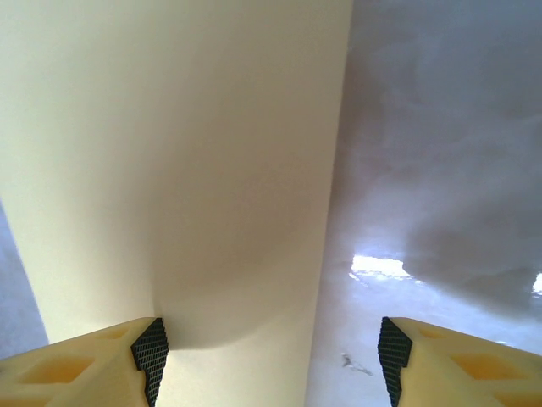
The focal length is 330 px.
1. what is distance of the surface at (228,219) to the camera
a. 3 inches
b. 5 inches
b
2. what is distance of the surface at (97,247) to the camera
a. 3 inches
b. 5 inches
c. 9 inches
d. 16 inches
b
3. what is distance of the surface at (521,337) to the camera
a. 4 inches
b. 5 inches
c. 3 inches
a
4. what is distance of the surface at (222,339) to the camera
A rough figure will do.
5 inches
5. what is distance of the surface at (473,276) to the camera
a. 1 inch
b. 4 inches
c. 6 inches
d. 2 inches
b
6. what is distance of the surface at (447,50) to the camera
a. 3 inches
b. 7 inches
a
